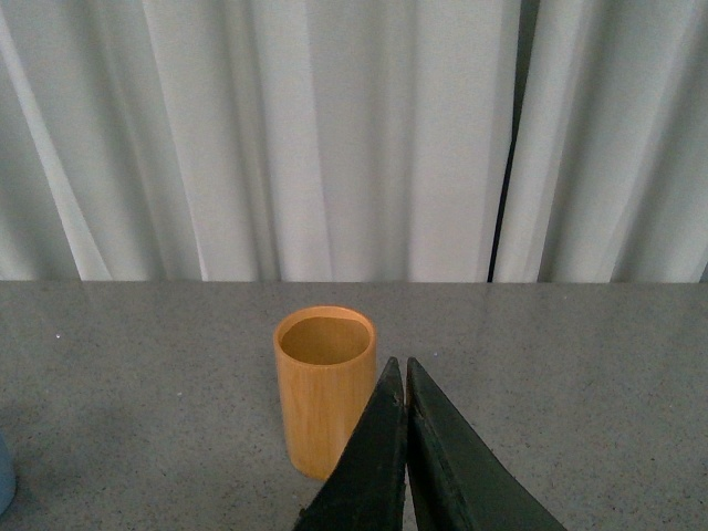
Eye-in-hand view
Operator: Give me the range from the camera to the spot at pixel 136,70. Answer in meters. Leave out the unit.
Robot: 0.561
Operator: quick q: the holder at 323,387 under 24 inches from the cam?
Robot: Yes
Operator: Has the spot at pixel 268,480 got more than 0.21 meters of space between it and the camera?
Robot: Yes
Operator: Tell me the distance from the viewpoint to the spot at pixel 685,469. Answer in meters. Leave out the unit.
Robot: 0.386
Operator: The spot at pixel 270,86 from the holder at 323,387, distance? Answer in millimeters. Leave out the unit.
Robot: 379
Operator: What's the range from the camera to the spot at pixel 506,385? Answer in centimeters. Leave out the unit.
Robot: 47.4
